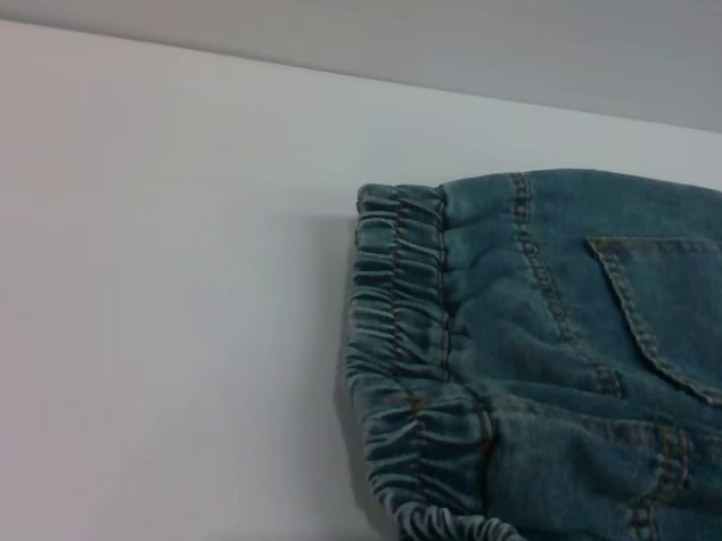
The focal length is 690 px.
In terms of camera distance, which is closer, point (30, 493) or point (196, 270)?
point (30, 493)

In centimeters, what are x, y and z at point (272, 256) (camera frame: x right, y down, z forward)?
(-4.6, -0.7, 35.9)

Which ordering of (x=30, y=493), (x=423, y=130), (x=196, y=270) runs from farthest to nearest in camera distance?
(x=423, y=130)
(x=196, y=270)
(x=30, y=493)

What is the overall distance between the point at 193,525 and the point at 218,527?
0.39 inches

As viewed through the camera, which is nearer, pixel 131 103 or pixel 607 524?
pixel 607 524

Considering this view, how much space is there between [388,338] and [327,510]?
8.4 cm

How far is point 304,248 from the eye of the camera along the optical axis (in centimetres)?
36.5

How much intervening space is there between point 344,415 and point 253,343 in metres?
0.06

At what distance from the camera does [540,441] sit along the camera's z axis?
0.30 m

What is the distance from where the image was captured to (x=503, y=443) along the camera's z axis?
0.981ft

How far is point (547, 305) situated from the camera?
1.198 ft

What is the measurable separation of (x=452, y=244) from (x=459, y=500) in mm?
137

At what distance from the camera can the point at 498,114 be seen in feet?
1.52

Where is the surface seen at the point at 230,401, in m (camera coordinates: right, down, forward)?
(-0.059, 0.059, 0.314)

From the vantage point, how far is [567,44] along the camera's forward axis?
444mm

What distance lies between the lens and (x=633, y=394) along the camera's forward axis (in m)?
0.34

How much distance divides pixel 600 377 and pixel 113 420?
224mm

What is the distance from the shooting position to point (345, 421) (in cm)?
31.9

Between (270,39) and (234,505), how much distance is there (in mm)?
287

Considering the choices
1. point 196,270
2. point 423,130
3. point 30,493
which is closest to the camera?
point 30,493

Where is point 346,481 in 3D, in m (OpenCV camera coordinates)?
(-0.006, 0.092, 0.303)

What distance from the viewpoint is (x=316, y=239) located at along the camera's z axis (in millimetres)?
370

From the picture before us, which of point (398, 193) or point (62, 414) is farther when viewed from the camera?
point (398, 193)
